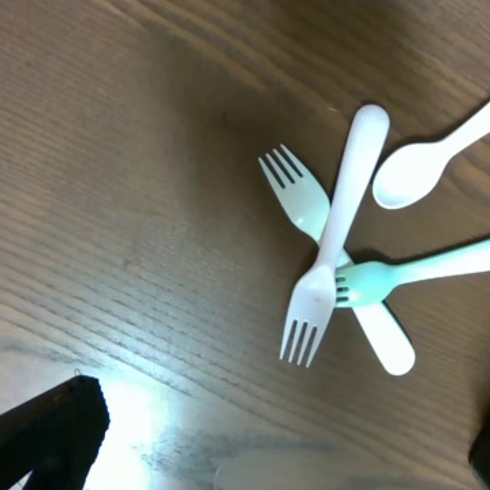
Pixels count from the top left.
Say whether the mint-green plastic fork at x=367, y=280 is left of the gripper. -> No
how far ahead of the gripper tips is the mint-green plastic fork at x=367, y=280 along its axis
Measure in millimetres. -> Around 158 mm to go.
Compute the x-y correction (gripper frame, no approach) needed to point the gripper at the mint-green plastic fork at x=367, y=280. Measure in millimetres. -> Go 38 mm right and 64 mm down.
